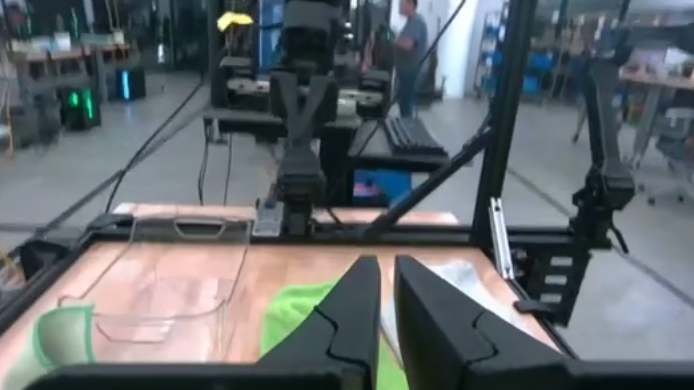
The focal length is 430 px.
From where this photo was taken, how far away is pixel x=562, y=59?
Answer: 5.03 m
Distance to pixel x=132, y=139 exceeds distance to pixel x=232, y=277 by how much?
Answer: 3.81 m
Give the depth of pixel x=666, y=264 relative to the camera.
Answer: 2.65 m
How much further away from here is pixel x=145, y=49 than pixel x=271, y=131?
Answer: 3.78 m
From the camera, how far is pixel x=377, y=220?
Answer: 0.82 m
In three-dimensional space, how far apart are pixel x=145, y=49 and pixel x=232, y=277?
Answer: 5.15 m
